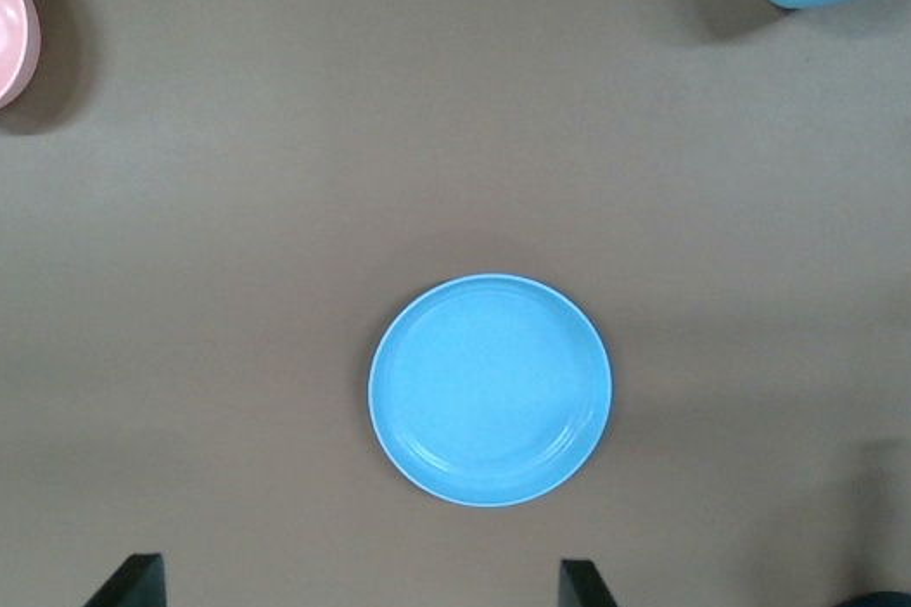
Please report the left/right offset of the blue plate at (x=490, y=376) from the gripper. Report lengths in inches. Right: 3.1 in.
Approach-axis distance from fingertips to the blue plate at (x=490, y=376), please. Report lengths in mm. 397 mm.
